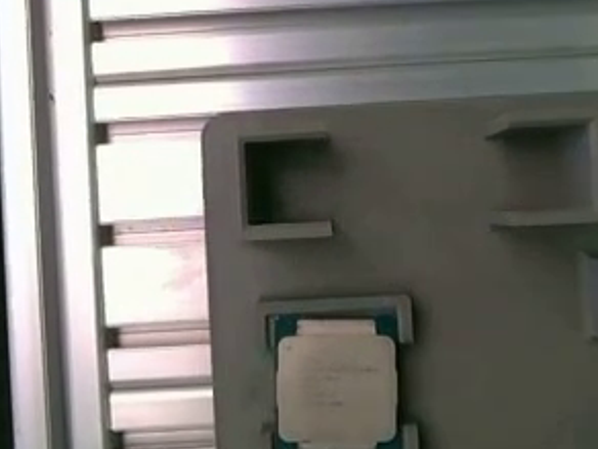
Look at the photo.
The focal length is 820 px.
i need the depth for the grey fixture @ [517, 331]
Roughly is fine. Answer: Around 31 cm
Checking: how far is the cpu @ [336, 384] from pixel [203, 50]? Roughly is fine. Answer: Around 14 cm
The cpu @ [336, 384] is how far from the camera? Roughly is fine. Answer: Around 30 cm
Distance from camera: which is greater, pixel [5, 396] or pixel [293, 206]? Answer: Pixel [5, 396]
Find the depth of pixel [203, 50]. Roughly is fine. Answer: Around 32 cm
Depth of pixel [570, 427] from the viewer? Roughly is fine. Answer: Around 31 cm
